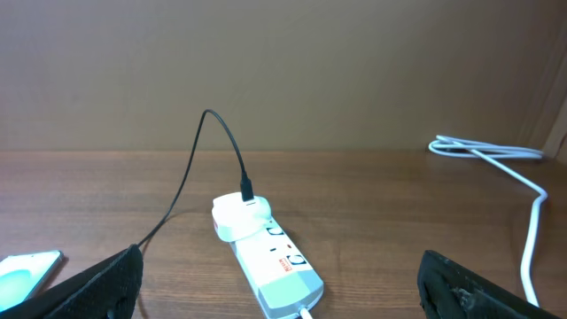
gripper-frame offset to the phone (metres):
left 0.294 / down 0.182 / forward 0.172
